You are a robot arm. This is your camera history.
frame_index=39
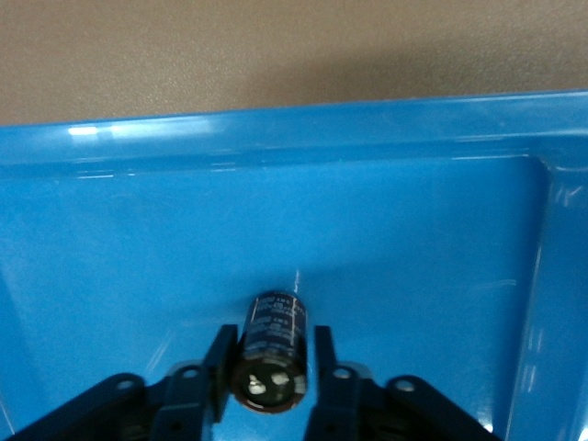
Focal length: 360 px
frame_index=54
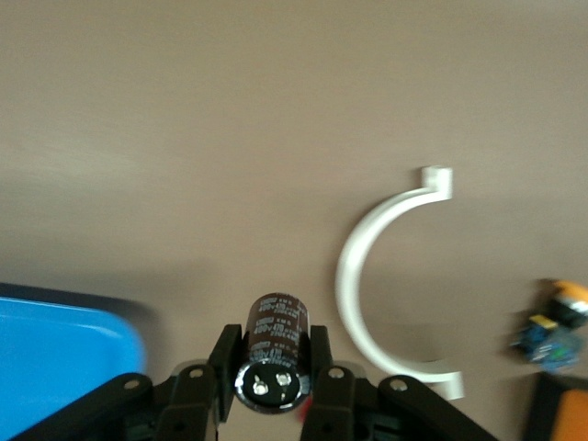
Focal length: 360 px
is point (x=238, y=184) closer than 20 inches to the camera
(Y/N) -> Y
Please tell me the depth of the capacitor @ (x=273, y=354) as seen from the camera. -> 5.2 inches
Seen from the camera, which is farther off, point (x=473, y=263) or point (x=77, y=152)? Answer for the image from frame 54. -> point (x=473, y=263)
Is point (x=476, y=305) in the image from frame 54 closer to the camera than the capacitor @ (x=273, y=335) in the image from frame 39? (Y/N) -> N
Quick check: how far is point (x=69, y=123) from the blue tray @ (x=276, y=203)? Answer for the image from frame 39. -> 3.2 inches
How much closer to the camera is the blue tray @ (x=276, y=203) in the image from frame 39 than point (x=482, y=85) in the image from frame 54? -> 5.6 inches
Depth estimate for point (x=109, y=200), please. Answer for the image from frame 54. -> 10.9 inches
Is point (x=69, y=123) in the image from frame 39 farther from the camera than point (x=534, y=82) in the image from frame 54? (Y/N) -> N
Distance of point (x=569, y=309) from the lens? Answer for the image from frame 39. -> 6.0 inches
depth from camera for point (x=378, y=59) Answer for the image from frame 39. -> 5.5 inches
